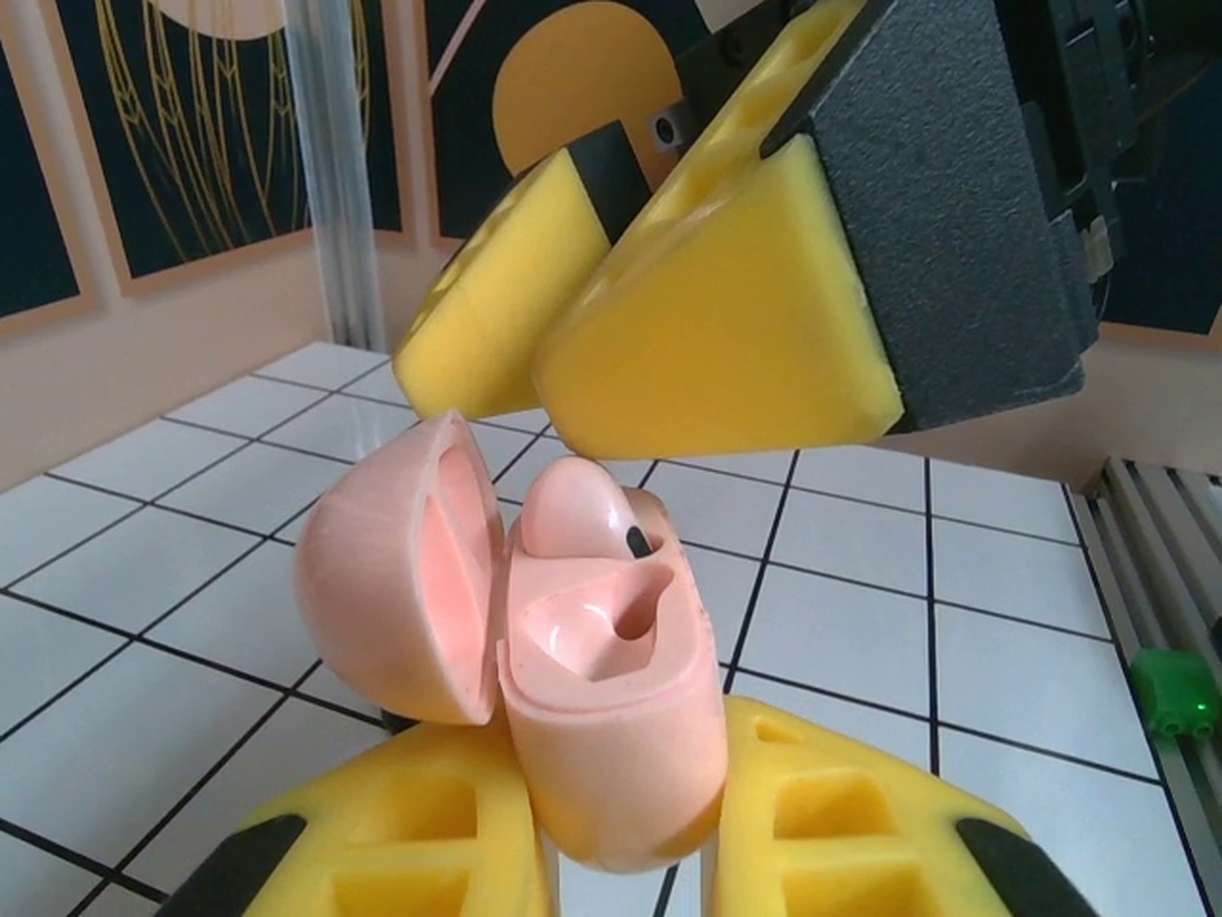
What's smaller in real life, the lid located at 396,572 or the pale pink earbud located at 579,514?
The pale pink earbud.
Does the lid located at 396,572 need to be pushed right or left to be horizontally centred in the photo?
Right.
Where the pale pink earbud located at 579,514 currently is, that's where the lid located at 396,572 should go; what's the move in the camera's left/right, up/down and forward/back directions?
1.4 centimeters to the right, 0.3 centimeters up and 2.1 centimeters forward.
